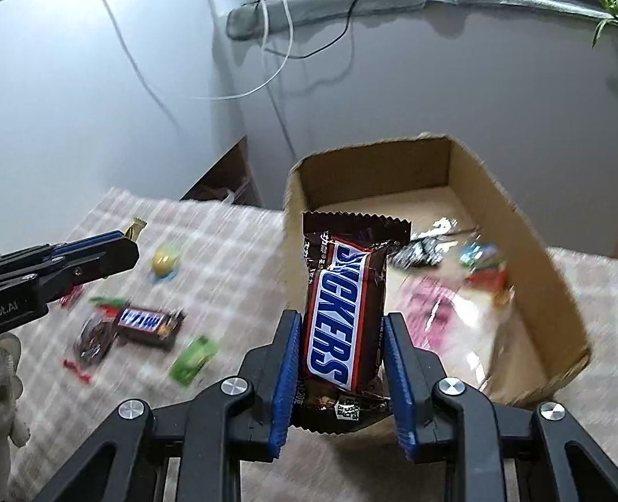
Query: Tell me the distance from the viewpoint to pixel column 428, row 7.
Result: It's roughly 442 mm from the lens.
Query: Guess how far the chocolate bar at column 343, row 314 is from the lens.
Result: Roughly 107 mm.
Query: Distance from camera: which is greater, pixel column 292, row 134 or pixel column 431, row 361?
Result: Pixel column 292, row 134 lies farther out.
Query: I'd like the distance from the camera to pixel column 463, row 294.
Result: It's roughly 205 mm from the lens.
Query: Which is nearer in depth, pixel column 554, row 250 or pixel column 125, row 0?
Result: The closer one is pixel column 554, row 250.
Query: Based on this photo, what's the distance between the chocolate bar at column 343, row 314 and pixel column 292, row 134?
Result: That's roughly 720 mm.
Query: Less than 50 mm from the camera: is that where pixel column 340, row 217 is? (yes/no)
Result: no
Query: Estimate how far pixel column 125, row 0 lies from pixel column 463, row 294 in the physical scene.
Result: Best guess: 656 mm.
